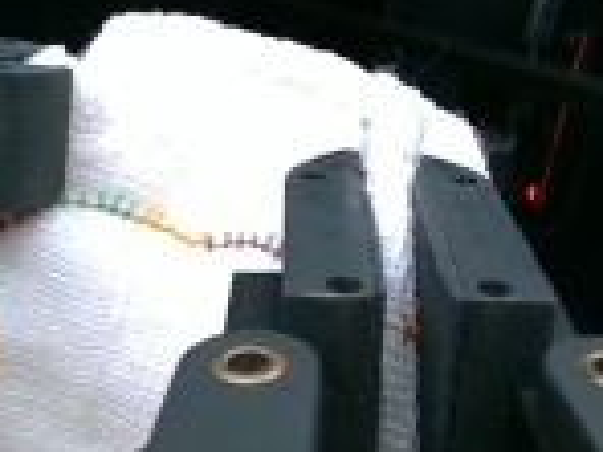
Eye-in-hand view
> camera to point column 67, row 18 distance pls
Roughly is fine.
1.5 m
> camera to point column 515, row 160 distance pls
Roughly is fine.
2.2 m
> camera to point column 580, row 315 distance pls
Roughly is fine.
2.0 m
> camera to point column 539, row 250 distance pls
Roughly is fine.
2.2 m
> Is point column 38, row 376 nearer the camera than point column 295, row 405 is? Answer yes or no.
no
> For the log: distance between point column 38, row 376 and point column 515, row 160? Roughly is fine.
2.1 m
